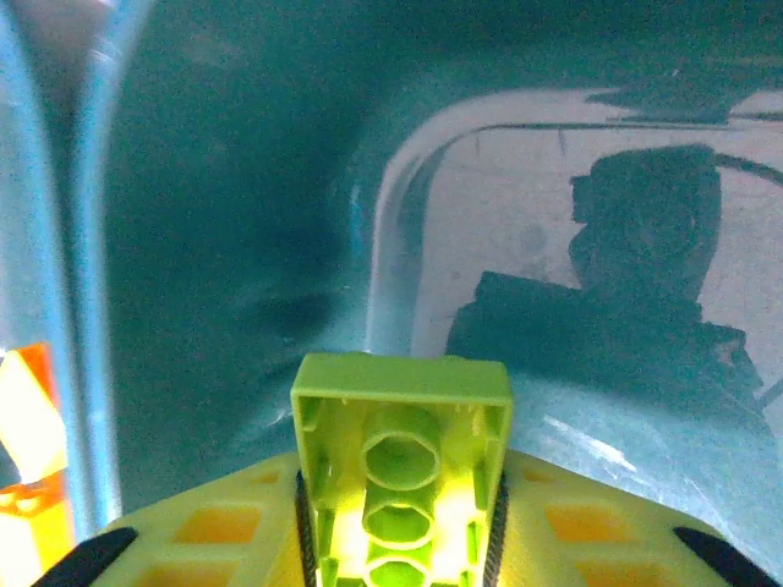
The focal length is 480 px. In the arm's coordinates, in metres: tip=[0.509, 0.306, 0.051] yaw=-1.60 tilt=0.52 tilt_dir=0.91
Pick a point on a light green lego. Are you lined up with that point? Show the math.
Light green lego: at (404, 437)
Where the gripper would land: (400, 476)
Gap right in the picture ~ 0.007 m
Gap up in the picture ~ 0.016 m
Picture right, in the arm's axes = (cos(yaw), sin(yaw)) = (cos(-1.60), sin(-1.60)) = (-0.029, -1.000)
Picture up, in the arm's axes = (-sin(yaw), cos(yaw)) = (1.000, -0.029)
Move = gap right * picture right + gap up * picture up = 0.007 * (-0.029, -1.000) + 0.016 * (1.000, -0.029) = (0.016, -0.007) m
Goal = tip + move = (0.509, 0.306) + (0.016, -0.007) = (0.525, 0.299) m
Distance to move = sqrt(0.016**2 + (-0.007)**2) = 0.017 m
Lined up (within 0.02 m)? 0.017 < 0.02, so yes
